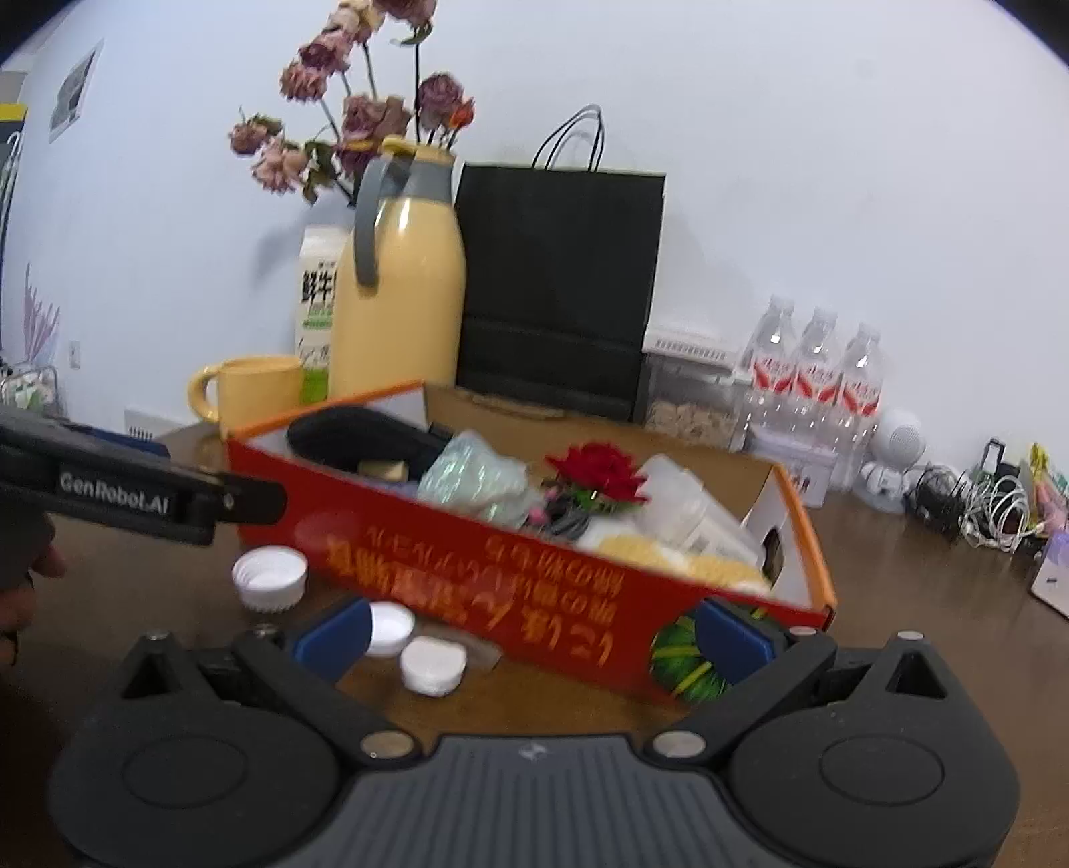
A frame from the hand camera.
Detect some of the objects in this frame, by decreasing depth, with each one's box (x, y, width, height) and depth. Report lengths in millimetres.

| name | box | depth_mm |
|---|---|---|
| clear plastic bottle | [738, 296, 58, 141] | 554 |
| clear plastic bottle | [821, 324, 63, 167] | 539 |
| clear plastic bottle | [791, 308, 50, 135] | 537 |
| black paper bag | [456, 165, 208, 255] | 524 |
| small white fan | [853, 408, 73, 106] | 511 |
| dried pink flower | [229, 121, 40, 35] | 482 |
| dried pink flower | [252, 138, 57, 56] | 444 |
| yellow thermos jug | [329, 136, 136, 261] | 436 |
| yellow mug | [188, 355, 116, 82] | 414 |
| dried pink flower | [418, 73, 46, 57] | 413 |
| clear plastic container | [634, 455, 130, 113] | 269 |
| red rose flower | [546, 443, 101, 60] | 265 |
| white plastic bottle cap | [232, 546, 76, 66] | 227 |
| white plastic bottle cap | [367, 602, 48, 56] | 223 |
| red cardboard box | [227, 384, 609, 317] | 204 |
| white plastic bottle cap | [400, 636, 67, 61] | 199 |

